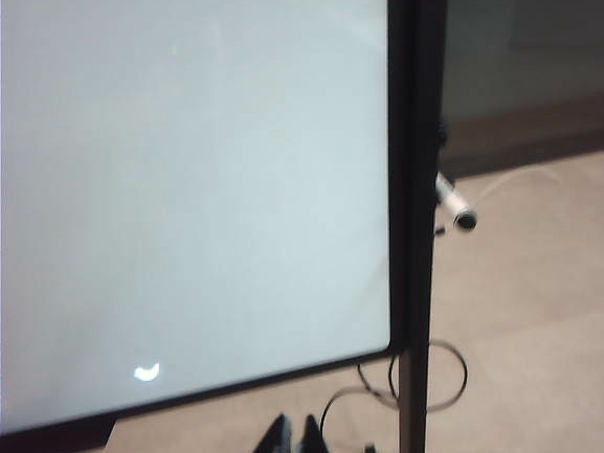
> the dark post near x=412, y=279 less than 20 cm from the end effector fingertips
Nope.
> From the tips of the fingers, how far is it to the marker pen near x=455, y=205? Round it. Reply in plain English.
The distance separating the marker pen near x=455, y=205 from the fingertips is 30 cm.
